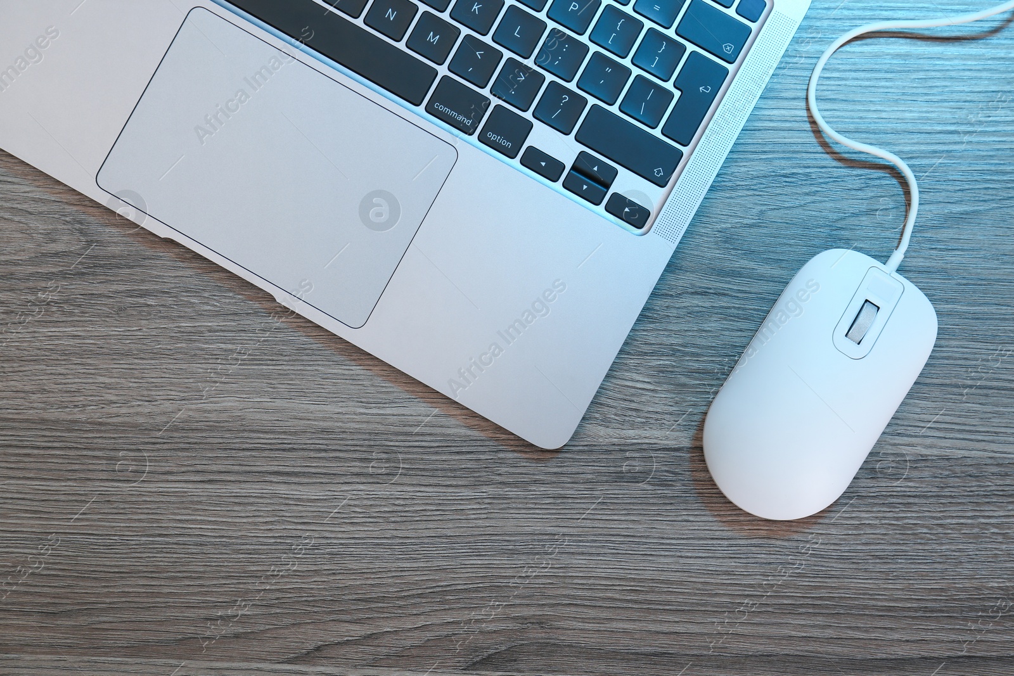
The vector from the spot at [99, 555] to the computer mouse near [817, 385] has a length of 304 millimetres.
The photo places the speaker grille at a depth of 331 millimetres.
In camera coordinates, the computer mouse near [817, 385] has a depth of 316 millimetres.
